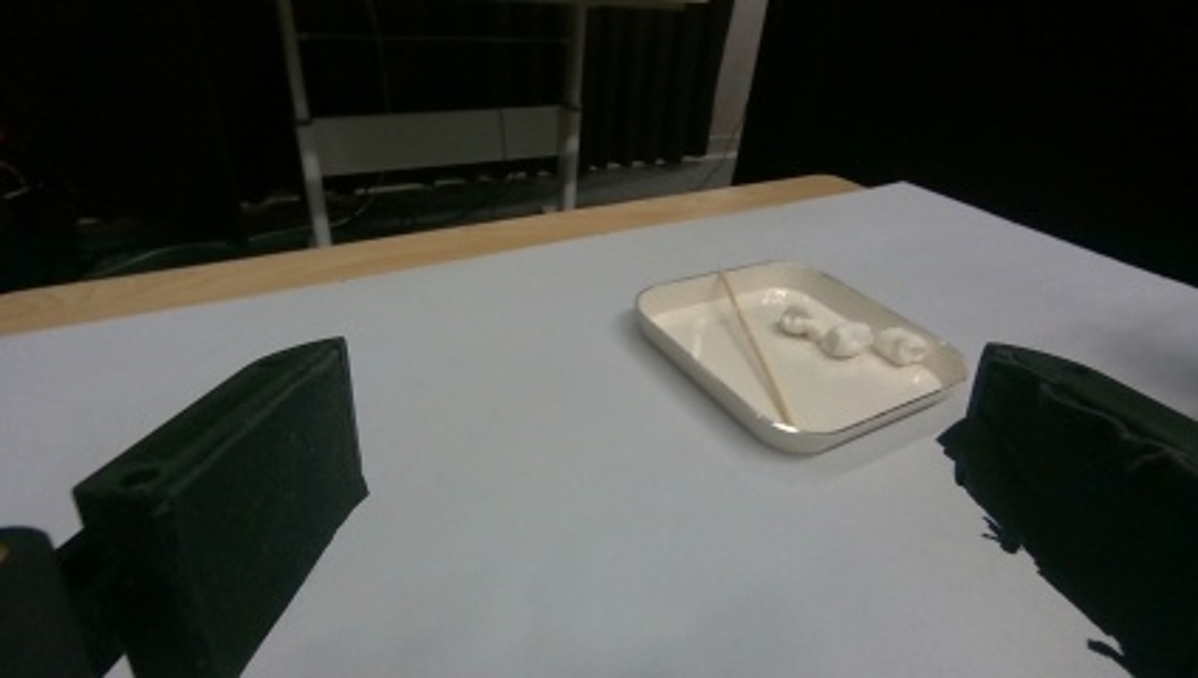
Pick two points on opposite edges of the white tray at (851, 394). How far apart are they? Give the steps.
True size ≈ 15.7 cm
Opposite edges: (666, 283), (899, 416)
Apparent size = √((899 − 666)² + (416 − 283)²) = 268 px
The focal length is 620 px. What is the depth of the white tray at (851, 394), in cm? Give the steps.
Depth = focal length × true size ÷ apparent size = 620 × 15.7 ÷ 268 = 36.3 cm
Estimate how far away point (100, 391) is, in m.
0.293
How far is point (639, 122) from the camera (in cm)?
245.8
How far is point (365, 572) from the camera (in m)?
0.223
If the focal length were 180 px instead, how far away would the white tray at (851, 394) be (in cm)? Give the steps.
Depth = focal length × true size ÷ apparent size = 180 × 15.7 ÷ 268 = 10.5 cm
